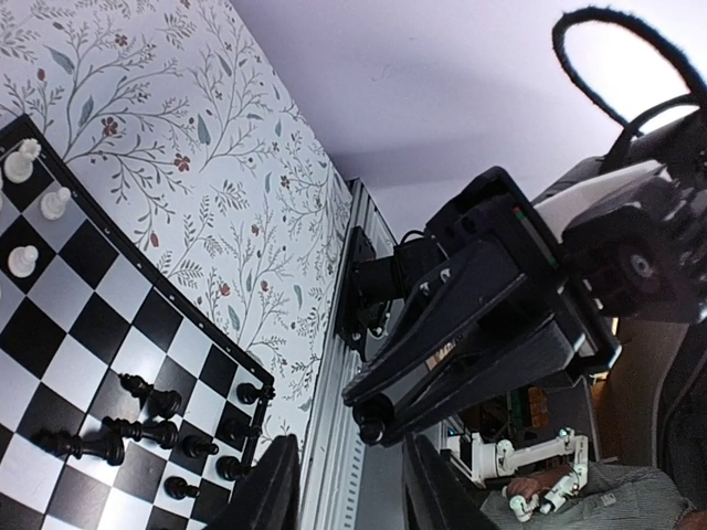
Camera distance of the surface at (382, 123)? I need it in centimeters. Around 57.7 cm
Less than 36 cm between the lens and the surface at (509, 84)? No
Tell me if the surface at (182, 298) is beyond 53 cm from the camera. No
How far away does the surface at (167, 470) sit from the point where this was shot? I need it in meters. Around 0.193 m
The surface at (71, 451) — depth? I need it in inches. Around 5.3 in
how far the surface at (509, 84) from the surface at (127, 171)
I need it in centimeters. Around 52.1 cm
